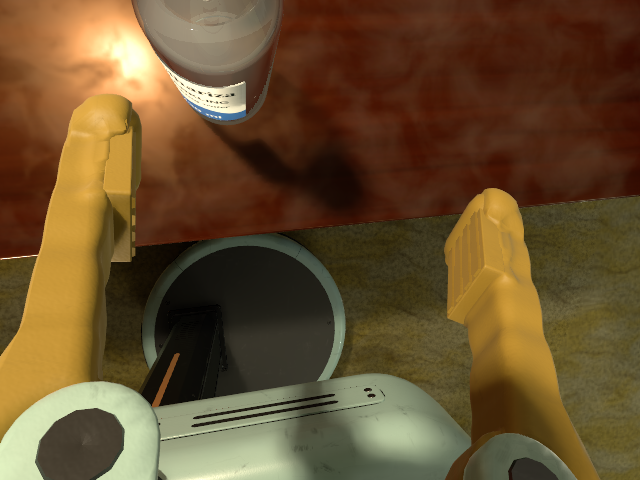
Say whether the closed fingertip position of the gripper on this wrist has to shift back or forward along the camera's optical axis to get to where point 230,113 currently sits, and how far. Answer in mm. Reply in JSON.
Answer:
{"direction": "forward", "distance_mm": 113}

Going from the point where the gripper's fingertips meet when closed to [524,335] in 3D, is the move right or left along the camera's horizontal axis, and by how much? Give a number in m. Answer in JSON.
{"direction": "right", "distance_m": 0.048}

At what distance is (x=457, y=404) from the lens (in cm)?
120.9

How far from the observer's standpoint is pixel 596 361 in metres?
1.276

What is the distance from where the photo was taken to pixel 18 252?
0.281m

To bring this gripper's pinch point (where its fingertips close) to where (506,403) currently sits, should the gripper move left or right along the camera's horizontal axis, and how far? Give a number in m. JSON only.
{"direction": "right", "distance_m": 0.039}

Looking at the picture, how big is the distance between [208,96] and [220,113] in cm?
4.2

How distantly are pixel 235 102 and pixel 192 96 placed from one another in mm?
22

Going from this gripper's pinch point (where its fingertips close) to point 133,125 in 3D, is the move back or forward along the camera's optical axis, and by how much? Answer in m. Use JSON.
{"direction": "back", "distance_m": 0.023}

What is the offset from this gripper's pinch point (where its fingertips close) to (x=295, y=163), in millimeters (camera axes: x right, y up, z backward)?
(-15, 37, -171)

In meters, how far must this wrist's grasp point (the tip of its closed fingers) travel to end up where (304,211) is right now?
0.177

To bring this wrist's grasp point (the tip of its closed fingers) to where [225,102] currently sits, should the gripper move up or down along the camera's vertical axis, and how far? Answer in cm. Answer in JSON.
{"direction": "up", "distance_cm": 5.3}

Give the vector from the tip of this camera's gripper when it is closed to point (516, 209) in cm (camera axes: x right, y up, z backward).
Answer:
(6.3, -0.9, 0.6)

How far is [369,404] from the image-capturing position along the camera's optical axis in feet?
0.755

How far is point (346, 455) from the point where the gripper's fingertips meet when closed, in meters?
0.141

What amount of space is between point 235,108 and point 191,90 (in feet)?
0.122

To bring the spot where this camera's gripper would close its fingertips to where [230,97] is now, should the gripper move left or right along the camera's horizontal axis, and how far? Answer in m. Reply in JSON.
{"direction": "left", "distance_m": 0.041}

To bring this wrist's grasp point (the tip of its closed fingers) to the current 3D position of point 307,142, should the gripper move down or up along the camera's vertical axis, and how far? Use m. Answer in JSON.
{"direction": "up", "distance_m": 0.053}

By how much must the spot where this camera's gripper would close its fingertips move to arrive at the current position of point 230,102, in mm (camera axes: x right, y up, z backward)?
(-43, 53, -84)

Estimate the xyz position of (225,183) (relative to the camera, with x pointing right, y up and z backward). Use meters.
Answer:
(-0.067, 0.040, -0.299)
